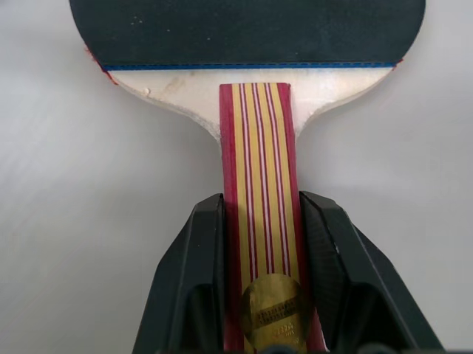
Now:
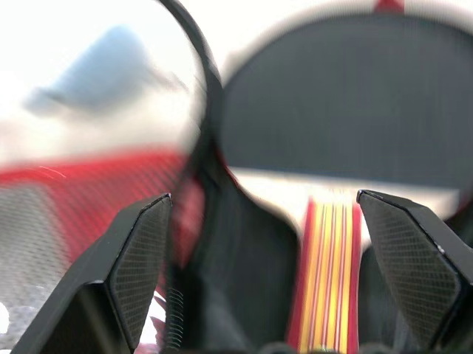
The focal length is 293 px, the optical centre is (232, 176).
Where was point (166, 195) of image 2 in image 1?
on the gripper
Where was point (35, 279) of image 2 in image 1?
out of view
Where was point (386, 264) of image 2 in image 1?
on the gripper
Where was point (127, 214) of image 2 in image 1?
on the gripper
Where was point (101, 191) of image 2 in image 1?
out of view
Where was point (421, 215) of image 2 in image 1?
on the gripper
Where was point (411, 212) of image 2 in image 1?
on the gripper
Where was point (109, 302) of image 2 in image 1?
on the gripper
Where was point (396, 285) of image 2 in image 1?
on the gripper
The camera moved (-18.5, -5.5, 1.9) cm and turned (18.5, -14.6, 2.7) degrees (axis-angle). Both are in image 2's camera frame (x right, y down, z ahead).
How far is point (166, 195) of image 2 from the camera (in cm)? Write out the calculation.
In image 1: it moves with the camera, so can't triangulate
Depth ≈ 10.2 cm
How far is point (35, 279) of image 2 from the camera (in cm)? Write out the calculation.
In image 1: out of view, so can't triangulate
Depth ≈ 16.5 cm
